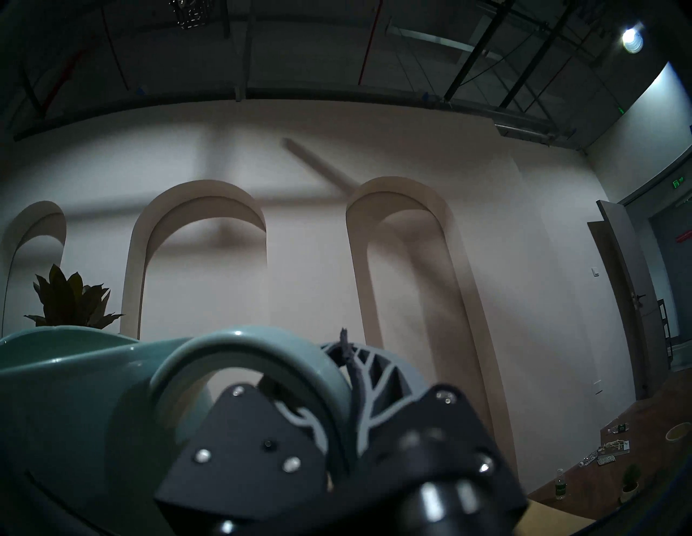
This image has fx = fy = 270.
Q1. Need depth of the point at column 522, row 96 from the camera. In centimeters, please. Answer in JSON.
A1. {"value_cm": 323.0}

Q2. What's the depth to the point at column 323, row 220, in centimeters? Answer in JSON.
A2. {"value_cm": 164.7}

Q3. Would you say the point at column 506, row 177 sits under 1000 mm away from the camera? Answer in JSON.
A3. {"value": false}

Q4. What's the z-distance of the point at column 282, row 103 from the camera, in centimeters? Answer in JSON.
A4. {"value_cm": 199.5}

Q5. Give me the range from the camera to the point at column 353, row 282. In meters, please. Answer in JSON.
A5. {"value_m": 1.522}

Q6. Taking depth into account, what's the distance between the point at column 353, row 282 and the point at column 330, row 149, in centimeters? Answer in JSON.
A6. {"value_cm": 103.3}

